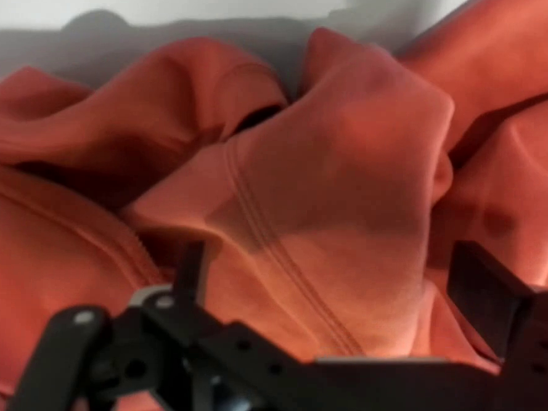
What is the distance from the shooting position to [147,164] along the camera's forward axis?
0.175m

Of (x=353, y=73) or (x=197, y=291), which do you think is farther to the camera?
(x=353, y=73)

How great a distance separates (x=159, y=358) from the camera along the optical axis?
0.368 ft

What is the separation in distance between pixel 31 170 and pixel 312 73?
0.110 m

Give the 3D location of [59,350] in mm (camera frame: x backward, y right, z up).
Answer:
(-92, -45, -31)

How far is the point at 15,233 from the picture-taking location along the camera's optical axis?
14.7 cm

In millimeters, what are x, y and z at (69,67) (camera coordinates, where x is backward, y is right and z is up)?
(-196, -91, 62)

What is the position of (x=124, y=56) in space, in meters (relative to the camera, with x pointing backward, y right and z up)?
(-0.192, -0.065, 0.064)

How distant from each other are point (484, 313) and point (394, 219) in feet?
0.127

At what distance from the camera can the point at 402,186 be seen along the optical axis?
14.4cm

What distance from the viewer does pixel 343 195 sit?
0.145 meters

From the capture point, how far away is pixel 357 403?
75mm

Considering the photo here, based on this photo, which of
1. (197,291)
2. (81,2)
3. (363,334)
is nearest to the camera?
(197,291)

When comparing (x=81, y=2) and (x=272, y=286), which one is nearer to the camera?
(x=272, y=286)

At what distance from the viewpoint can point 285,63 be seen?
191 mm

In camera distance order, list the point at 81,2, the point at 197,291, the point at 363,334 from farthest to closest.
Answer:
the point at 81,2
the point at 363,334
the point at 197,291

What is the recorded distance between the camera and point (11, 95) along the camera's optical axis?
15.8cm

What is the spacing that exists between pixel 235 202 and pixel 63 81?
8.4 cm

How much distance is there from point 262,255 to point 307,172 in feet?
0.099

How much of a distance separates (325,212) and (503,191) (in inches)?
3.67

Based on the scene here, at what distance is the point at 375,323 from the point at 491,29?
117 millimetres

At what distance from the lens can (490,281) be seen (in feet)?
0.455

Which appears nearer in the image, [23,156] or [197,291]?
[197,291]
